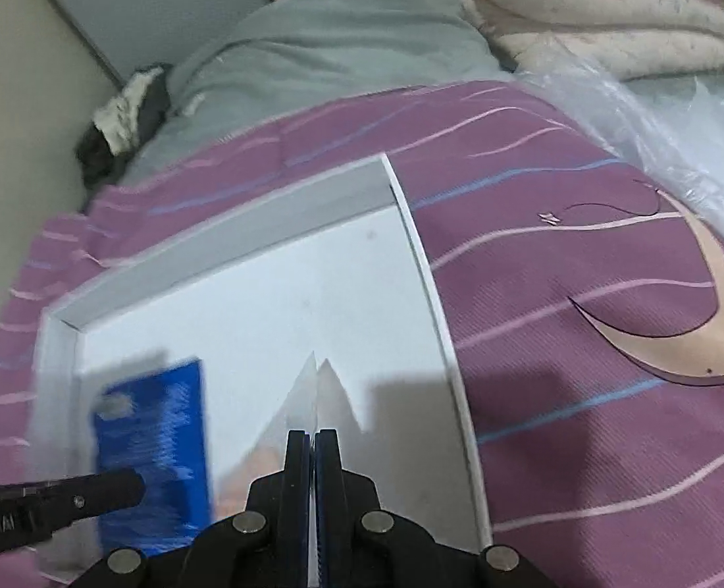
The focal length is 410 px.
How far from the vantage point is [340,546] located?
0.229 feet

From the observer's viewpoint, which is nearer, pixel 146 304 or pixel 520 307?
pixel 520 307

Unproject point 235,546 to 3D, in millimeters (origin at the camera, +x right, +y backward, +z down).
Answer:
(-23, -64, 48)

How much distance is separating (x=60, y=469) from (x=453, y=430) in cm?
25.0

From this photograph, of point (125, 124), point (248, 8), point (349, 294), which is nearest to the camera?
point (349, 294)

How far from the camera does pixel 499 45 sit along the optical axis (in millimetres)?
481

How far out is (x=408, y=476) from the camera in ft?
0.51

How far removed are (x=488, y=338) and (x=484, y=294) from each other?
0.066 ft

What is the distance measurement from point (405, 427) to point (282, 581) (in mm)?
110

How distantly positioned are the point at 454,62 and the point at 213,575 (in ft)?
1.76

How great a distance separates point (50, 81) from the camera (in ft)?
1.86

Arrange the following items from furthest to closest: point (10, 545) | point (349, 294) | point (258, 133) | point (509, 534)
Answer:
point (258, 133), point (349, 294), point (509, 534), point (10, 545)

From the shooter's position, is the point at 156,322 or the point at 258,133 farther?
the point at 258,133

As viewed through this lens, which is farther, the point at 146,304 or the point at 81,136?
the point at 81,136

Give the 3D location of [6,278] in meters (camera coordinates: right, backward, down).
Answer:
(-0.522, -0.428, -0.041)

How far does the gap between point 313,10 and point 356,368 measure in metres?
0.61

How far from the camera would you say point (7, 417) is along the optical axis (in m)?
0.23

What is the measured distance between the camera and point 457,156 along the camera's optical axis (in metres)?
0.23

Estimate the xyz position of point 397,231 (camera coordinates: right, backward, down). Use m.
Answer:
(0.019, -0.215, -0.034)

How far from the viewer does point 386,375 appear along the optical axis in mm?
179

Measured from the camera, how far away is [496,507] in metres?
0.14

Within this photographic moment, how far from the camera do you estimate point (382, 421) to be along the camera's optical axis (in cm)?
16.9

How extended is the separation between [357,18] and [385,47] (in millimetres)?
90
